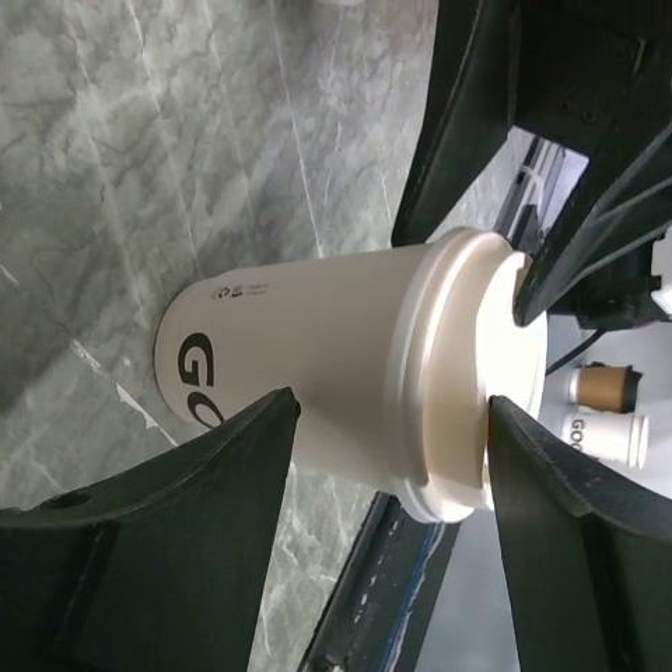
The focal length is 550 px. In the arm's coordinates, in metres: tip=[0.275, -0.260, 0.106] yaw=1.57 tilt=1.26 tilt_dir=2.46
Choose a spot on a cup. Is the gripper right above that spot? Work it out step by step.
Cup: at (394, 343)
Going straight down, the gripper lands at: (224, 387)
Offset right in the image ≈ -0.010 m (measured in the arm's xy plane; from this camera angle, the point appears right of the landing spot)
Offset up in the image ≈ 0.017 m
Image right, in the arm's axes = (cos(yaw), sin(yaw)) = (cos(1.57), sin(1.57)) = (0.001, 1.000)
Image up, in the arm's axes = (-sin(yaw), cos(yaw)) = (-1.000, 0.001)
Move = offset right × image right + offset up × image up = -0.010 × (0.001, 1.000) + 0.017 × (-1.000, 0.001) = (-0.017, -0.010) m
Goal = tip + move = (0.275, -0.260) + (-0.017, -0.010) = (0.258, -0.270) m
Length of the move = √((-0.017)² + (-0.010)²) = 0.01972 m
Lined up (within 0.02 m)? 0.01972 < 0.02, so yes
